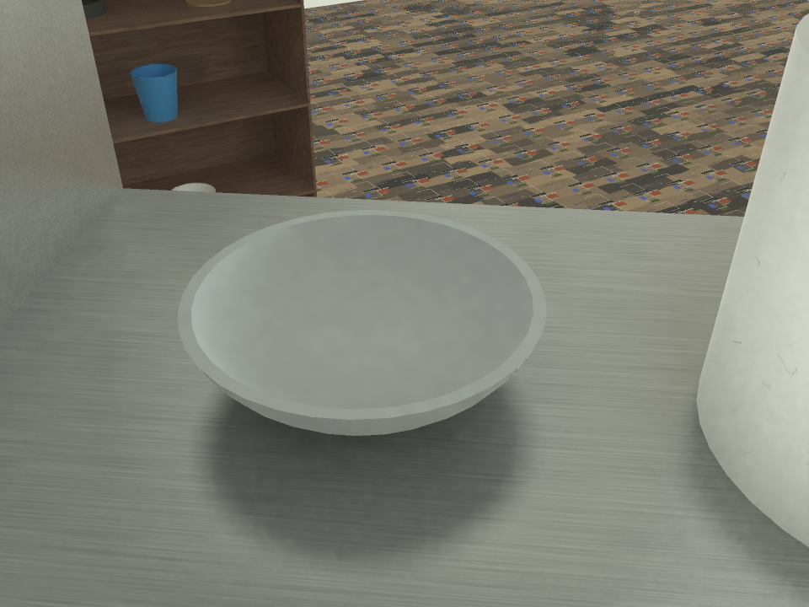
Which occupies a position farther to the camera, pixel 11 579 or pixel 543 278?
pixel 543 278

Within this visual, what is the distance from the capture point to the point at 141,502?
16.1 cm

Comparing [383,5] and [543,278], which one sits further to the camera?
[383,5]

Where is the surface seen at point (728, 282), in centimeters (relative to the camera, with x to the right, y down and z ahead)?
(6.9, -0.4, 17.0)

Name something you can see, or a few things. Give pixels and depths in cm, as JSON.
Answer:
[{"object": "bowl", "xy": [361, 320], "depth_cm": 20.6}]

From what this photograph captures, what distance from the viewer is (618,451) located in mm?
173

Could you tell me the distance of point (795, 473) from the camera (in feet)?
0.489

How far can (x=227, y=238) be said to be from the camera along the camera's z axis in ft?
0.819

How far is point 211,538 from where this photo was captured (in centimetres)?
15.4

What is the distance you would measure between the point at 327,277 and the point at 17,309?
8.5cm

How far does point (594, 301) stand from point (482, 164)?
9.033ft

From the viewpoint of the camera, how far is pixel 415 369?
0.190 metres

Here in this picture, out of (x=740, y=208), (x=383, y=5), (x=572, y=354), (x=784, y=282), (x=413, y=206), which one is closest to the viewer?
(x=784, y=282)

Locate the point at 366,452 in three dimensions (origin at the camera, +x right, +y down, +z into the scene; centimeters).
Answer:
(-0.8, 3.2, 17.3)

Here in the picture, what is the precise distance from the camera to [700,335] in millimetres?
208

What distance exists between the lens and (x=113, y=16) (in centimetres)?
151.0

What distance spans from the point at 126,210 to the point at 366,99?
332.4 cm
